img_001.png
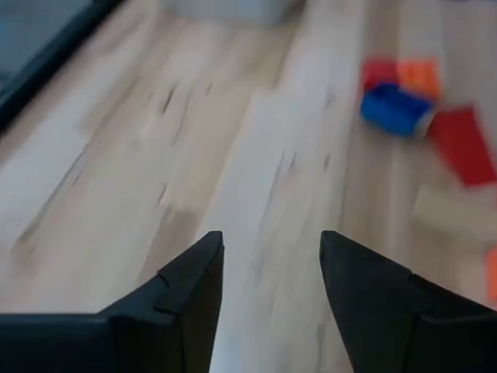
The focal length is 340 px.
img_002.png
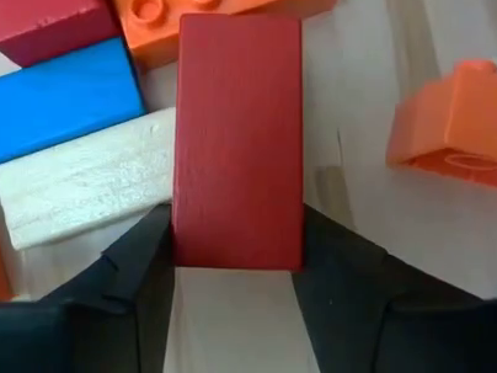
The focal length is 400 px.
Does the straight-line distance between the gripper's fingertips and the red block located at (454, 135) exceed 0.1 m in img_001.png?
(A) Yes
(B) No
A

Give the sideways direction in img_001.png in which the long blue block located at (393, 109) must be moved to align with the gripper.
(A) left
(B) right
A

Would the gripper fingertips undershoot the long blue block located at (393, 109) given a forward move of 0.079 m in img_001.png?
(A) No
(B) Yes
B

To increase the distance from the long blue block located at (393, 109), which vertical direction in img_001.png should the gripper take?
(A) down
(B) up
A

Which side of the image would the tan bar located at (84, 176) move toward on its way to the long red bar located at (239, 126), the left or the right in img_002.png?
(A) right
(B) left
A

